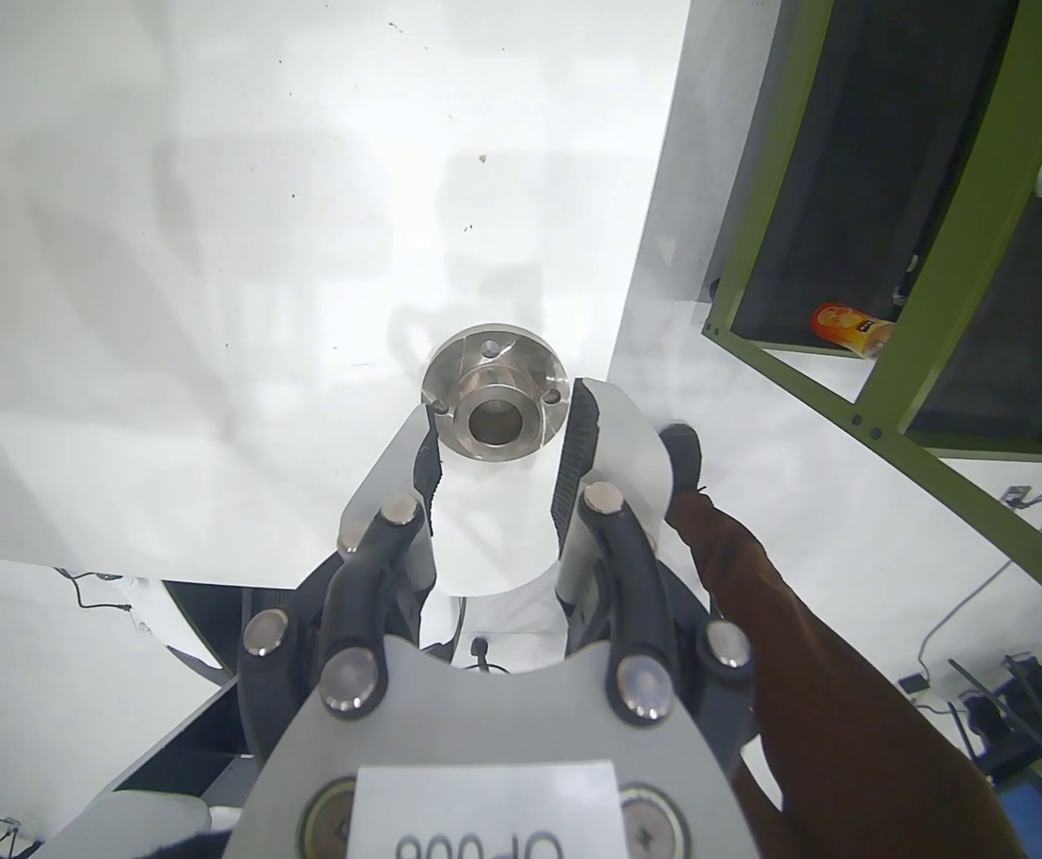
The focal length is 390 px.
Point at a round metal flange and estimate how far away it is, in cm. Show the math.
Pixel: (492, 394)
Opposite edges: (467, 329), (526, 455)
Span in pixels = √((526 - 467)² + (455 - 329)²) = 139 px
Actual span ≈ 4.9 cm
Distance from the camera = focal length × actual span / span in pixels = 390 × 4.9 / 139 = 13.7 cm
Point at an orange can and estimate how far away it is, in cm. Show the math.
Pixel: (849, 328)
Opposite edges: (843, 347), (857, 309)
Span in pixels = √((857 - 843)² + (347 - 309)²) = 40 px
Actual span ≈ 6.4 cm
Distance from the camera = focal length × actual span / span in pixels = 390 × 6.4 / 40 = 62.4 cm
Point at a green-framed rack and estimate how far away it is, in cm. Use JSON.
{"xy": [821, 211], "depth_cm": 56.1}
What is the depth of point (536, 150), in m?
0.113
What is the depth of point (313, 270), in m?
0.129
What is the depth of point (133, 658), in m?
1.193
